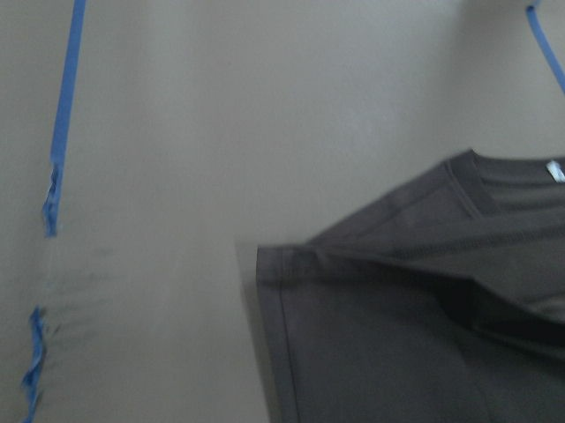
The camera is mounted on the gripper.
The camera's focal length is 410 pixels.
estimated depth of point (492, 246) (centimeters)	27.1
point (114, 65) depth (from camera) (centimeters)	31.8
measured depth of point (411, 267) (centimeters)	25.6
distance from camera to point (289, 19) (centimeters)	35.4
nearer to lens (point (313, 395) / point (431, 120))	point (313, 395)
